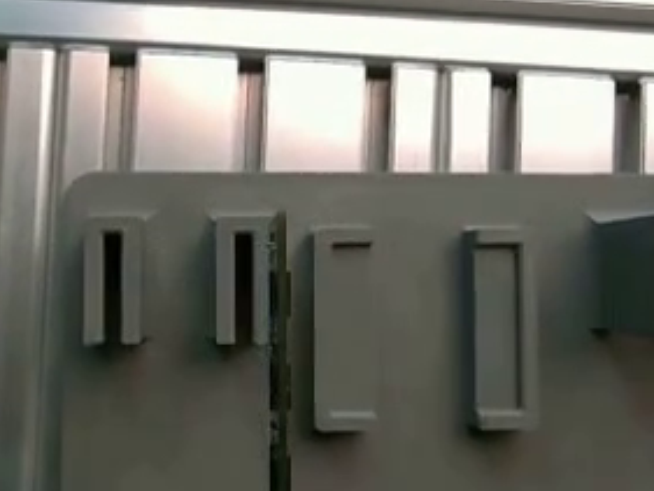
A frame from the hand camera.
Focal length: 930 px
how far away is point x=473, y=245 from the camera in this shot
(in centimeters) 27.7cm
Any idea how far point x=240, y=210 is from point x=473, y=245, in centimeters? 6.9cm
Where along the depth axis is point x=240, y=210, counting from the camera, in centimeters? 27.4cm
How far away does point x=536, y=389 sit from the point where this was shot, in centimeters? 28.7cm
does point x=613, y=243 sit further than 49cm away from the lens no
